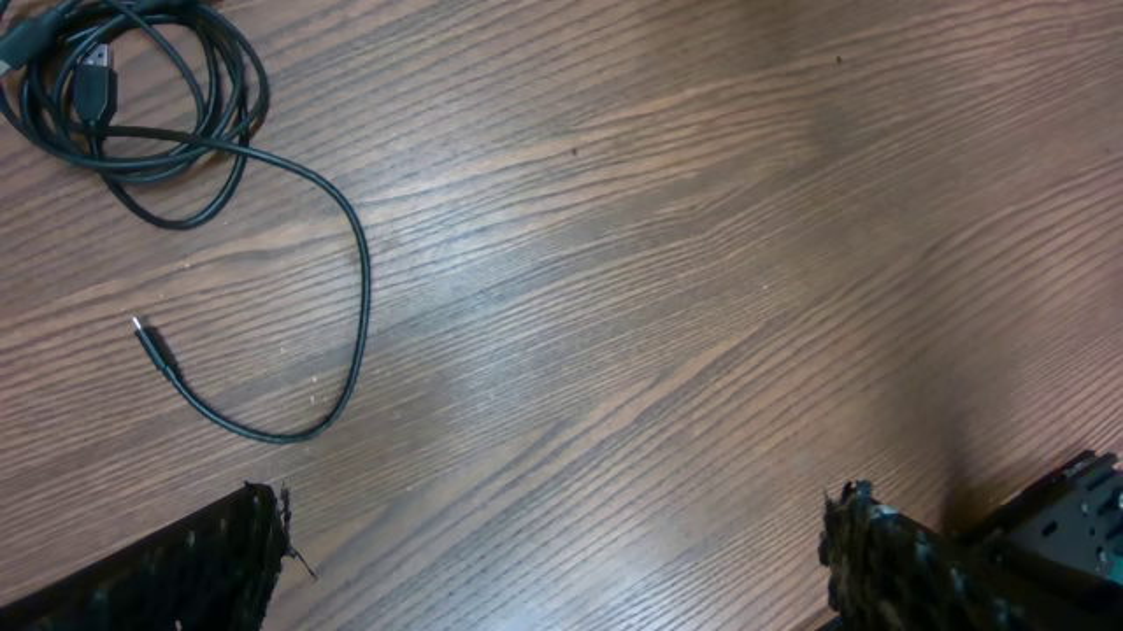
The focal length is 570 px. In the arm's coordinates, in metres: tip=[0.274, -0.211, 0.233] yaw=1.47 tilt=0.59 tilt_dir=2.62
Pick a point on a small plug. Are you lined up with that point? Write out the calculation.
Small plug: pixel (95, 77)
Where the gripper would land: (449, 404)
Offset right in the picture ≈ -0.181 m
Offset up in the picture ≈ 0.165 m
Picture right, in the arm's axes = (cos(yaw), sin(yaw)) = (cos(1.47), sin(1.47)) = (0.101, 0.995)
Picture up, in the arm's axes = (-sin(yaw), cos(yaw)) = (-0.995, 0.101)
Move = offset right × picture right + offset up × picture up = -0.181 × (0.101, 0.995) + 0.165 × (-0.995, 0.101) = (-0.182, -0.163) m
New position = tip + move = (0.274, -0.211) + (-0.182, -0.163) = (0.092, -0.374) m
Length of the move = √((-0.182)² + (-0.163)²) = 0.244 m
Lined up (within 0.02 m)? 0.244 ≥ 0.02, so no
